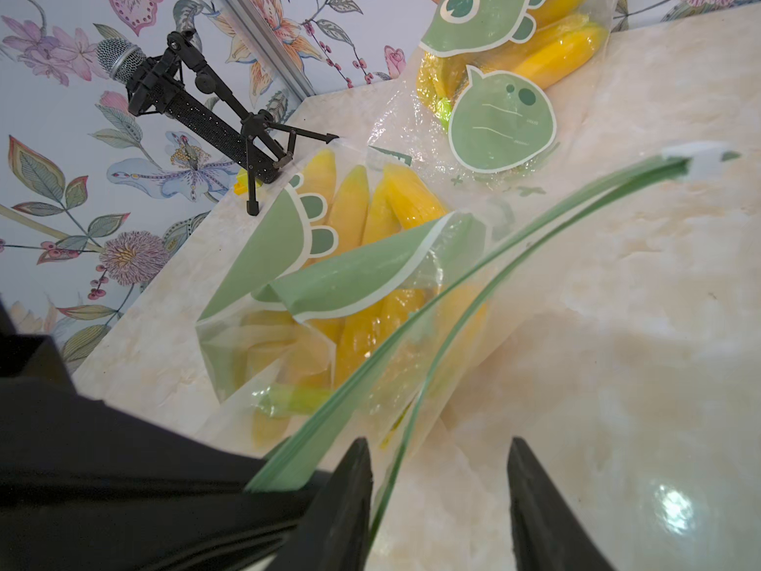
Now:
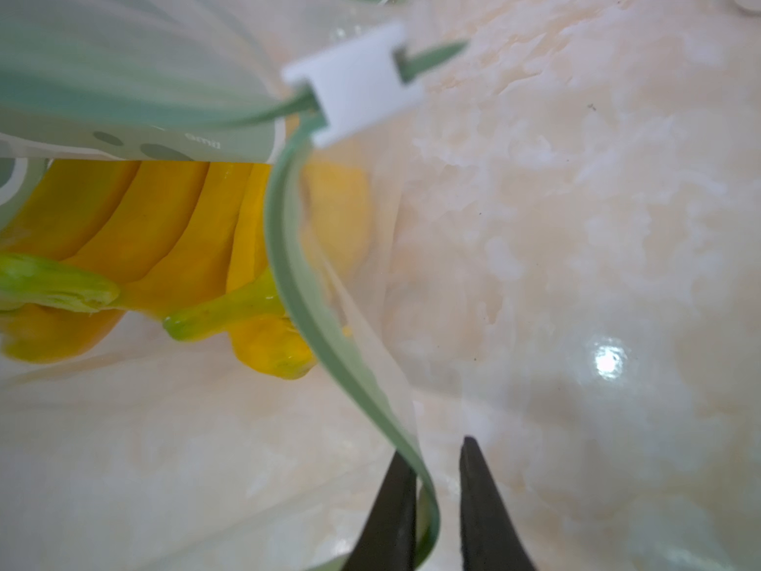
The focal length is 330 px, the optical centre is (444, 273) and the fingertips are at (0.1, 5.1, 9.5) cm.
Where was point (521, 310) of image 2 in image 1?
[629, 467]
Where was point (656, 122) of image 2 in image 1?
out of view
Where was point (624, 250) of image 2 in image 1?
[739, 442]
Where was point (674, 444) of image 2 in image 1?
out of view
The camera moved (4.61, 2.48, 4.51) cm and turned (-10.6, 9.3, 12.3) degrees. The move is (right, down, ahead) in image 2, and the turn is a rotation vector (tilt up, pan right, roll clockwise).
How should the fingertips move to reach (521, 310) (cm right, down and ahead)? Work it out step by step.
In image 1: (629, 467)
Lens distortion: small
Without the rotation = (629, 467) rotated by (10.6, -9.3, -12.3) degrees = (579, 350)
Shift in x = 579 - 521 = 58 px
Pixels from centre = 579 - 444 = 135 px
Depth = (focal length · move right - pixels from centre · move ahead) / shift = (330 · 4.61 - 135 · 4.51) / 58 = (1521.3 - 608.85) / 58 = 912.45 / 58 = 15.7 cm
Right of the camera ≈ 3.7 cm
Down from the camera ≈ 1.6 cm
Offset = (right, down, depth) - fingertips = (3.7, 1.6, 15.7) - (0.1, 5.1, 9.5) = (3.6, -3.5, 6.2) cm
Would the fingertips close on that exact spot? no
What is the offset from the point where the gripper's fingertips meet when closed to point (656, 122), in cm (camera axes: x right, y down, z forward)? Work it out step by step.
In image 1: out of view, so can't triangulate
Estimated depth ≈ 16.3 cm
Right of the camera ≈ 10.5 cm
Down from the camera ≈ -7.0 cm
Offset = (right, down, depth) - fingertips = (10.5, -7.0, 16.3) - (0.1, 5.1, 9.5) = (10.4, -12.1, 6.8) cm
Would the fingertips close on that exact spot? no
